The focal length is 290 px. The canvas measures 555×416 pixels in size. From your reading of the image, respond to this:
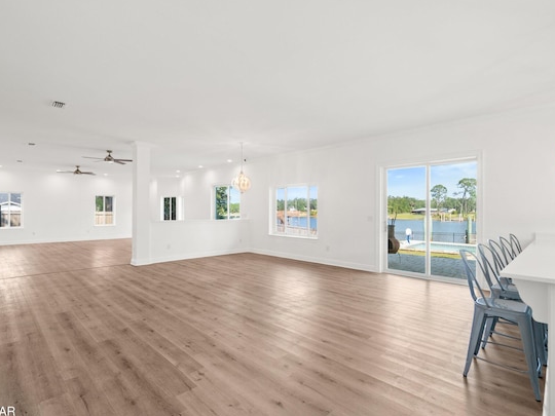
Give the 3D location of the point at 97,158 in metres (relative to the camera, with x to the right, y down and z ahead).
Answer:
(-5.46, -1.49, 8.76)

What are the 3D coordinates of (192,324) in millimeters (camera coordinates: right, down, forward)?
(-999, 1364, 3405)

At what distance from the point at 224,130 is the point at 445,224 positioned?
15.1 feet

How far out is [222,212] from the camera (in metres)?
11.0

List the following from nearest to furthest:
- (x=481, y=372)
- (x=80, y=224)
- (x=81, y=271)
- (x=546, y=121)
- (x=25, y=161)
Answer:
(x=481, y=372) < (x=546, y=121) < (x=81, y=271) < (x=25, y=161) < (x=80, y=224)

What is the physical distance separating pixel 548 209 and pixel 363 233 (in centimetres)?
304

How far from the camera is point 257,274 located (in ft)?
19.8

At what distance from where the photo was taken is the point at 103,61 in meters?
3.08

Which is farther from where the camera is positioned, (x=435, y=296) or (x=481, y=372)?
(x=435, y=296)

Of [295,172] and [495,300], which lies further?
[295,172]

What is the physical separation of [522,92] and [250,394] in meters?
4.89

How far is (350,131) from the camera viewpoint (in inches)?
237

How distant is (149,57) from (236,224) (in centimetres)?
650

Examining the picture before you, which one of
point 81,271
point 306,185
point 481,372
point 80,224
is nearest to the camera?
point 481,372

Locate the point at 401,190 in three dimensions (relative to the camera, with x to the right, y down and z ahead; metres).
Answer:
(2.56, -0.36, 6.18)

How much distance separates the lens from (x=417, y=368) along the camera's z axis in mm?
2477

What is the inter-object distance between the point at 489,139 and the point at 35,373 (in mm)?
6556

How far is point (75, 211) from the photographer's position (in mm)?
12074

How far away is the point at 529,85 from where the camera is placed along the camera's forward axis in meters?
3.79

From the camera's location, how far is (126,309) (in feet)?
12.8

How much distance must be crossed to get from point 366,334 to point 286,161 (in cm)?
588

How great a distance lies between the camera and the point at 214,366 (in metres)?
2.47

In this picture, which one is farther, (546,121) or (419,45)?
(546,121)
